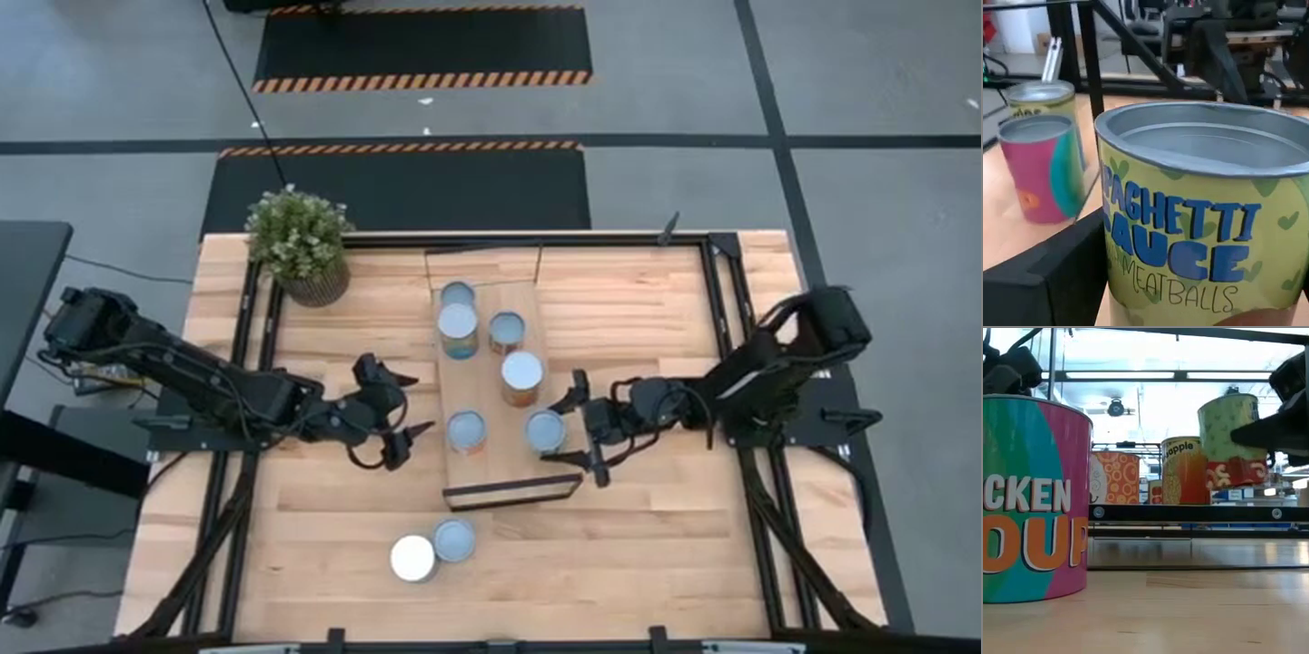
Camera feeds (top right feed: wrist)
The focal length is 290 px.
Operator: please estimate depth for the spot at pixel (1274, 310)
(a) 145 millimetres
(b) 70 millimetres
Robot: (b)
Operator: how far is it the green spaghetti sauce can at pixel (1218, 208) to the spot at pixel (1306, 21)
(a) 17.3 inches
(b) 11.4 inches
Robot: (b)
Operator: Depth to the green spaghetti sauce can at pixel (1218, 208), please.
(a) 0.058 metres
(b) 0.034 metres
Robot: (a)
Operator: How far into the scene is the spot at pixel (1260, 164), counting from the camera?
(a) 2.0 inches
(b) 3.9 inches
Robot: (b)
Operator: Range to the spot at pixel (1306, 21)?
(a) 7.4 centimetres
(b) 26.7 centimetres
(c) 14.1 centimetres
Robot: (b)
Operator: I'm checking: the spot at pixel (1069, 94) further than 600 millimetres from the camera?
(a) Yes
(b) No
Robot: (b)
